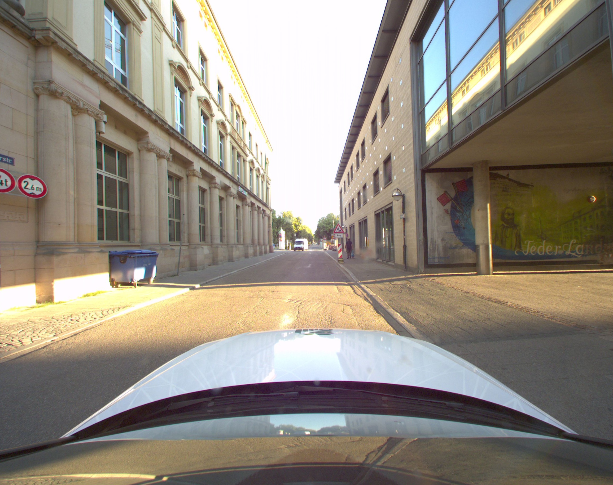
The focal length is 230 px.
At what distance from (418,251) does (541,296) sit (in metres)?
4.30

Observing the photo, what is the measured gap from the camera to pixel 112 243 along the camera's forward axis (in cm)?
885

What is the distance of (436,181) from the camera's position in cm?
933

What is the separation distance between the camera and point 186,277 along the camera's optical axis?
11.0 metres

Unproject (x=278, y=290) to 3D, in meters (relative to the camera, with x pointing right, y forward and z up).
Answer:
(-1.06, 7.51, -1.61)

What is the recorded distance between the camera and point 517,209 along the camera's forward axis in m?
9.23

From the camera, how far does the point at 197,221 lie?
13900 mm

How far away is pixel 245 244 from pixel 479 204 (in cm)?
2047

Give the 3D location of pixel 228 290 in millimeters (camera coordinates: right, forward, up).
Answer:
(-2850, 7947, -1700)

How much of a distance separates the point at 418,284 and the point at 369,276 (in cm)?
248

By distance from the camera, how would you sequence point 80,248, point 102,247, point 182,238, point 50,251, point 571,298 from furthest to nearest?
1. point 182,238
2. point 102,247
3. point 80,248
4. point 50,251
5. point 571,298

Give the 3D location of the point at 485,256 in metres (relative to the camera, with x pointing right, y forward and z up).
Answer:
(6.47, 8.50, -0.54)

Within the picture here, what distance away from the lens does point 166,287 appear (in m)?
8.73

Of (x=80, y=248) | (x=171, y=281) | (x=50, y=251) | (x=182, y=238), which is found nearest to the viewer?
(x=50, y=251)

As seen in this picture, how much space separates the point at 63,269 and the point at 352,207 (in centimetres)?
2281

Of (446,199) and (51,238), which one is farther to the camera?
(446,199)

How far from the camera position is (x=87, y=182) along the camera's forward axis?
23.7 feet

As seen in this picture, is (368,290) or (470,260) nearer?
(368,290)

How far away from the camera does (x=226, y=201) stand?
64.8 feet

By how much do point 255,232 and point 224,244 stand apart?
349 inches

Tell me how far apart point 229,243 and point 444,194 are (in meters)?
16.3

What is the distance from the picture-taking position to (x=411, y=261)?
992 centimetres
